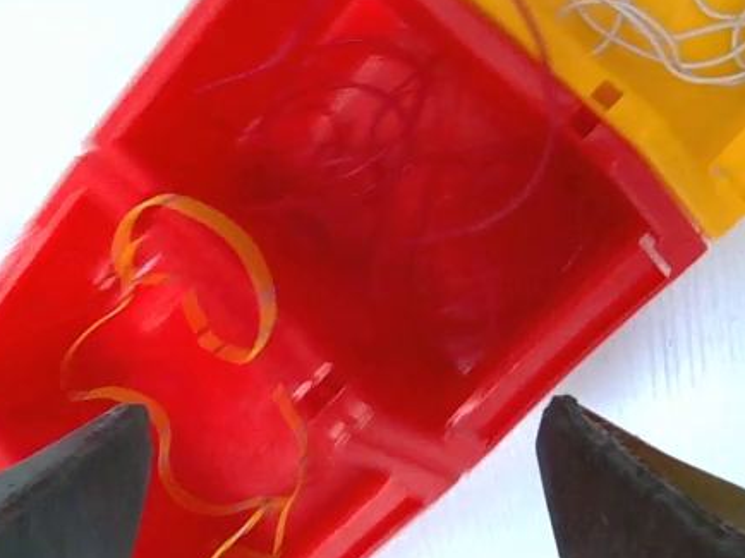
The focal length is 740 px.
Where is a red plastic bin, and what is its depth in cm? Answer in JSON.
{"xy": [351, 232], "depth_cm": 31.6}
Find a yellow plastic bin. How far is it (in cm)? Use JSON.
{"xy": [730, 18], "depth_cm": 26.3}
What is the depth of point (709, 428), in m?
0.290
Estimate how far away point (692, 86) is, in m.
0.270
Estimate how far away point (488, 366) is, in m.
0.276
